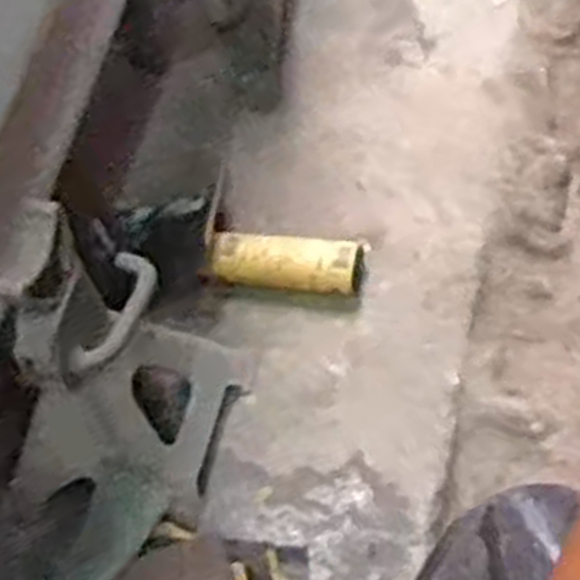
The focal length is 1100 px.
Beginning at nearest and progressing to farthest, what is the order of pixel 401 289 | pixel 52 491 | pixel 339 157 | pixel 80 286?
pixel 80 286 → pixel 52 491 → pixel 401 289 → pixel 339 157

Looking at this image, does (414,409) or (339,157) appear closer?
(414,409)

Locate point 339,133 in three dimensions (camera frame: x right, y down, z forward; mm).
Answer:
(55, -172, 1205)

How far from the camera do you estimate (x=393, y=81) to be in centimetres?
122.4

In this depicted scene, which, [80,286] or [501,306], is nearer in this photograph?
[80,286]

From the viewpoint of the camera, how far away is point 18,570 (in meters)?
0.925

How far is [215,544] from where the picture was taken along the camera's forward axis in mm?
909

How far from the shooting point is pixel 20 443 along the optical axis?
0.931 meters

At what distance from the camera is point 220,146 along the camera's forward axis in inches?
47.90

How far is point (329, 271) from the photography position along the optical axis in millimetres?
1039

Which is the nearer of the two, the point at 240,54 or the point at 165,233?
the point at 165,233

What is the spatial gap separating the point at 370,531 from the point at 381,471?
0.191ft

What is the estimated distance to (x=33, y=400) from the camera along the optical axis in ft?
3.115

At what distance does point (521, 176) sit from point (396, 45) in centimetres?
24.2

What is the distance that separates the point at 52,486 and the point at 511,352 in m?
0.446

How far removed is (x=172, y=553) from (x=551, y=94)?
0.648 meters

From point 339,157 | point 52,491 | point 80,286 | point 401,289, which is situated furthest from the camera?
point 339,157

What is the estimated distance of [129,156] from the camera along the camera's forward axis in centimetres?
119.6

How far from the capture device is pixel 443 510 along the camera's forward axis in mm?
945

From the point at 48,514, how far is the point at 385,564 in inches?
11.61

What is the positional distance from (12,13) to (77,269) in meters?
0.198

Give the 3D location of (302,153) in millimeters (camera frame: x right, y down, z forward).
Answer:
(13, -150, 1203)

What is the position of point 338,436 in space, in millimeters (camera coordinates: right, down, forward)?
(43, 131, 988)
